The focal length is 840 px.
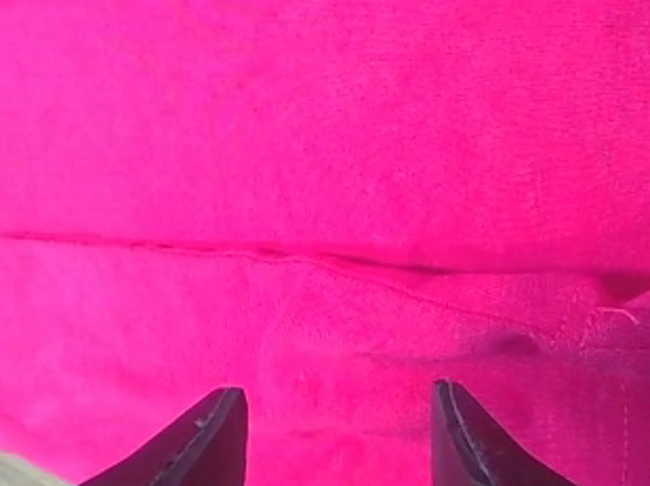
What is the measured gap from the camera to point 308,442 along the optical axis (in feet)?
0.741

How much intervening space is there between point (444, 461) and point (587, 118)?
80 mm

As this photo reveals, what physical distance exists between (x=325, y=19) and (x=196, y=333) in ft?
0.338

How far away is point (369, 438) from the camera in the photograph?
211 millimetres

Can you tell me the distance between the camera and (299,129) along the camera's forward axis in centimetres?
21.8

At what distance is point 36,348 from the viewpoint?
32.8 cm

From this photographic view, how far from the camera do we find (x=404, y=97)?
194mm

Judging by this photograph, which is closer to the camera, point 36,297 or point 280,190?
point 280,190

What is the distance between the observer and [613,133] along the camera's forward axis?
16.0cm

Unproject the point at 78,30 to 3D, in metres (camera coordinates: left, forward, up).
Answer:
(0.080, 0.281, 0.069)

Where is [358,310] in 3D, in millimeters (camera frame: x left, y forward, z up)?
(-8, 197, -16)

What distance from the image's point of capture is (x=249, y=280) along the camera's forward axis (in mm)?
234

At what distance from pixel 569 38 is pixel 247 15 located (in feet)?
0.309

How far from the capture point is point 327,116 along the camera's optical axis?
0.211 meters

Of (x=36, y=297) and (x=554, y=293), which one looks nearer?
(x=554, y=293)

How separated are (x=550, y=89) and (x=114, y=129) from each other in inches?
6.16

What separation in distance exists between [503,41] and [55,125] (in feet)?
0.599

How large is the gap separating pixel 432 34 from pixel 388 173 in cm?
3.4

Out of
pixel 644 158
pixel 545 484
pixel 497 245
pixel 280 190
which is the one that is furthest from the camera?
pixel 280 190

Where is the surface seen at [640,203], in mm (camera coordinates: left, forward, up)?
(-61, 158, 8)

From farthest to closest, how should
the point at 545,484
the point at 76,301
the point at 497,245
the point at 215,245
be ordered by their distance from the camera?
the point at 76,301 > the point at 215,245 > the point at 497,245 > the point at 545,484

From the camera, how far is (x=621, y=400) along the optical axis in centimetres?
16.6
